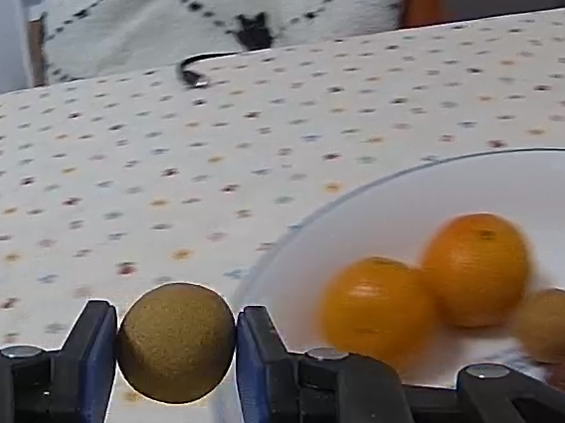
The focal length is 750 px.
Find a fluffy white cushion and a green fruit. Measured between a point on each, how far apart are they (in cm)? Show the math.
Fluffy white cushion: at (146, 17), depth ≈ 87.3 cm
Green fruit: at (173, 345), depth ≈ 12.8 cm
Gap across the image ≈ 18.9 cm
Depth gap = 87.3 − 12.8 = 74.5 cm
Total distance = √(gap across the image² + depth gap²) = √(18.9² + 74.5²) = 76.9 cm
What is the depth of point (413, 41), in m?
0.499
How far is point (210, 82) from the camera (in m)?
0.505
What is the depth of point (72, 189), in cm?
41.1
